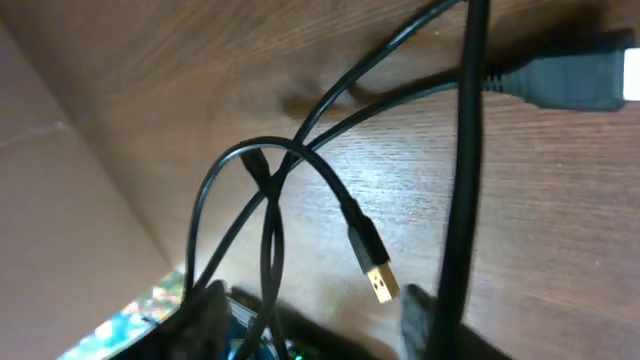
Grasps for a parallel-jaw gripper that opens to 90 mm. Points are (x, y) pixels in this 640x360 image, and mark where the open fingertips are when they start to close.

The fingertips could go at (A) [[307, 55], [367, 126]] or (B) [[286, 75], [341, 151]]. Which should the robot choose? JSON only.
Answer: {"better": "A", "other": "blocked"}

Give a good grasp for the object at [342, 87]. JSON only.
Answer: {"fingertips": [[316, 74], [351, 115]]}

